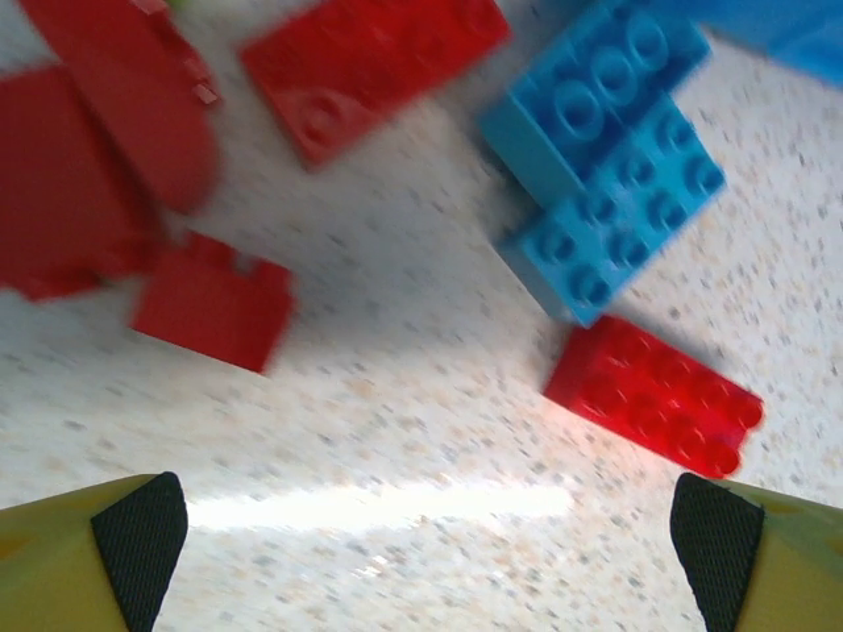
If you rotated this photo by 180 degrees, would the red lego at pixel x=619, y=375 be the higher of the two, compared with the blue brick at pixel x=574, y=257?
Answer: yes
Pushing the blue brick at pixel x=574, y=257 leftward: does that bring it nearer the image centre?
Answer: yes
